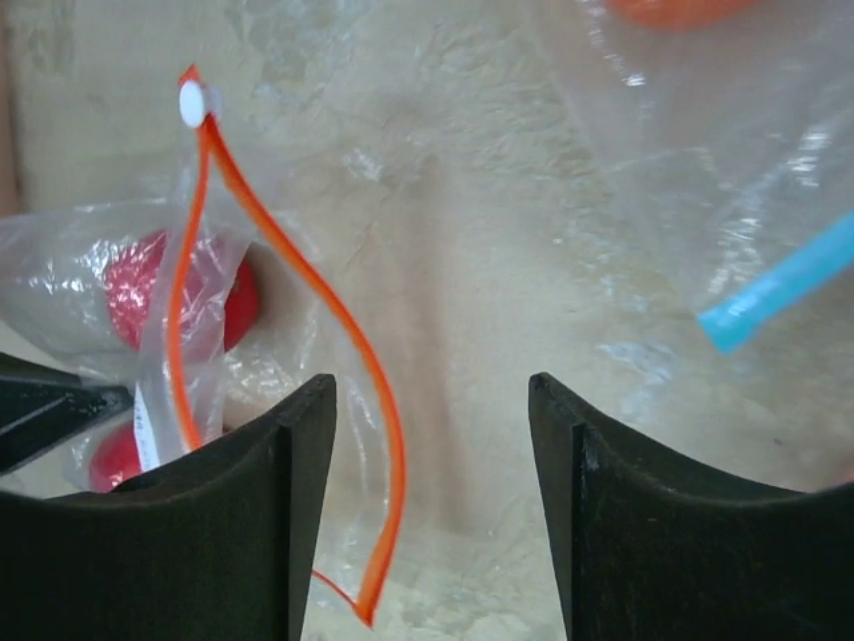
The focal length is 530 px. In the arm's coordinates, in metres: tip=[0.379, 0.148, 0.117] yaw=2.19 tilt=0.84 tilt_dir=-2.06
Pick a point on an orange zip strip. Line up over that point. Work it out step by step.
Orange zip strip: at (344, 319)
Where the gripper would land: (532, 329)
Error right in the image ≈ -0.103 m
Error up in the image ≈ -0.002 m
Image right, in the arm's axes = (cos(yaw), sin(yaw)) = (cos(2.19), sin(2.19)) = (-0.580, 0.814)
Image up, in the arm's axes = (-sin(yaw), cos(yaw)) = (-0.814, -0.580)
Move = error right × image right + error up × image up = -0.103 × (-0.580, 0.814) + (-0.002) × (-0.814, -0.580) = (0.061, -0.083) m
Goal = tip + move = (0.379, 0.148) + (0.061, -0.083) = (0.440, 0.065) m
Length of the move = √(0.061² + (-0.083)²) = 0.103 m
Already lined up (within 0.02 m)? 0.103 ≥ 0.02, so no
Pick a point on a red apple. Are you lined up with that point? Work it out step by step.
Red apple: at (131, 274)
Where the gripper would land: (532, 329)
Error right in the image ≈ -0.191 m
Error up in the image ≈ 0.025 m
Image right, in the arm's axes = (cos(yaw), sin(yaw)) = (cos(2.19), sin(2.19)) = (-0.580, 0.814)
Image up, in the arm's axes = (-sin(yaw), cos(yaw)) = (-0.814, -0.580)
Move = error right × image right + error up × image up = -0.191 × (-0.580, 0.814) + 0.025 × (-0.814, -0.580) = (0.090, -0.170) m
Goal = tip + move = (0.379, 0.148) + (0.090, -0.170) = (0.469, -0.022) m
Length of the move = √(0.090² + (-0.170)²) = 0.192 m
Lined up (within 0.02 m)? 0.192 ≥ 0.02, so no
